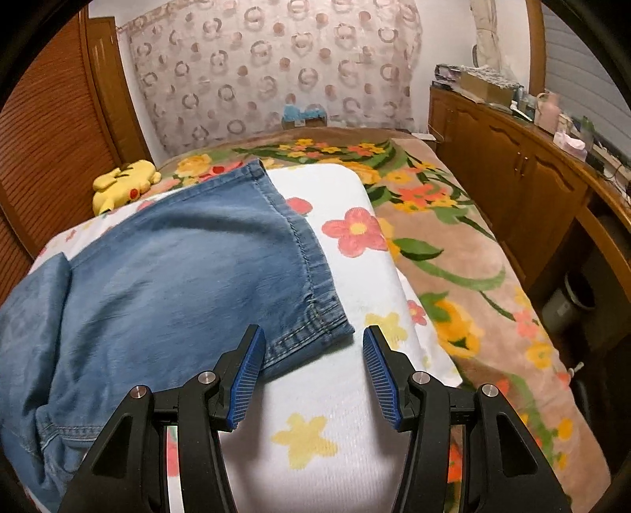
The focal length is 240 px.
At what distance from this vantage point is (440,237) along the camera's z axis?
481mm

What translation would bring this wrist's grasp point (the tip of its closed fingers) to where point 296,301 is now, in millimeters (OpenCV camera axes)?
(-10, -20, 15)

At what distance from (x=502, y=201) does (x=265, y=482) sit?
4.597ft

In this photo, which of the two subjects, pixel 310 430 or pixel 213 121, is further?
pixel 213 121

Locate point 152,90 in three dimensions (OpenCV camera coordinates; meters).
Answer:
(-1.402, -1.616, 1.360)

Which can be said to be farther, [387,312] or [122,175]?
[122,175]

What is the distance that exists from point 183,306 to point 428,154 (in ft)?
3.382

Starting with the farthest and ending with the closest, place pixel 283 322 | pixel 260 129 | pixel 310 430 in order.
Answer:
pixel 260 129, pixel 283 322, pixel 310 430

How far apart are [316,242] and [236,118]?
2.050 metres

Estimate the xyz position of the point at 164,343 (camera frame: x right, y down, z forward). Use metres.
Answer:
(-0.097, 0.047, 0.137)

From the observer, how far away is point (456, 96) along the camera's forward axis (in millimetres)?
1103

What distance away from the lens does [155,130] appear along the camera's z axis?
166.6 centimetres

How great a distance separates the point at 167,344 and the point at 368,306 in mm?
132

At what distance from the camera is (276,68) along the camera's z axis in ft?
4.495

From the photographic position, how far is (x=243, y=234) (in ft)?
0.624

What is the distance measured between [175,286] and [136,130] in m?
2.368

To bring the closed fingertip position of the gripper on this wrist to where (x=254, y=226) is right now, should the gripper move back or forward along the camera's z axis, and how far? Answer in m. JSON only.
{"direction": "forward", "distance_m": 0.060}

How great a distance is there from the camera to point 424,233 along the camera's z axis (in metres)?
0.494

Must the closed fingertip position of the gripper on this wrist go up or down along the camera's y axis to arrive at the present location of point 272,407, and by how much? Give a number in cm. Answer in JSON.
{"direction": "down", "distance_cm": 3.2}

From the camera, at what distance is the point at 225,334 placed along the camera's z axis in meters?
0.140

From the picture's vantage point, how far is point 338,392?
0.377 feet

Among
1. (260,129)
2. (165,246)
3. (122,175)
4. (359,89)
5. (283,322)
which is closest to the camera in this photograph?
(283,322)

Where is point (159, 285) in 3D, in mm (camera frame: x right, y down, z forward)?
(-118, 9, 165)

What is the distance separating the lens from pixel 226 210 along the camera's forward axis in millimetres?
201

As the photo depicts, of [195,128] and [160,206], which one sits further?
[195,128]

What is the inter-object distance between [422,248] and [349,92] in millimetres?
1688

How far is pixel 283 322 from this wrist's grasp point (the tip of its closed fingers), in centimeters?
2.1
